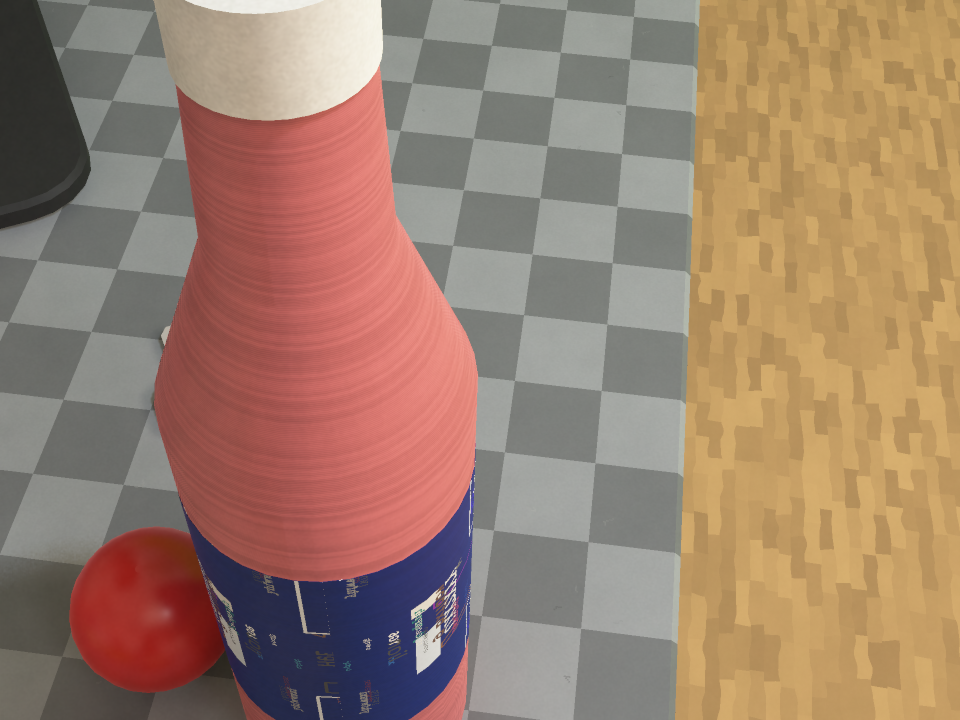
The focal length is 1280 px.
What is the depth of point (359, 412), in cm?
21.1
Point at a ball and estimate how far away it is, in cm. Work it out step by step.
Position in the image: (145, 612)
Endpoints: (116, 537), (163, 690)
Span in pixels = √((163 − 116)² + (690 − 537)²) = 160 px
Actual span ≈ 4.1 cm
Depth = focal length × actual span / span in pixels = 1280 × 4.1 / 160 = 32.8 cm
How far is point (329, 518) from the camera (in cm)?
22.1
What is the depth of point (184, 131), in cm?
18.2
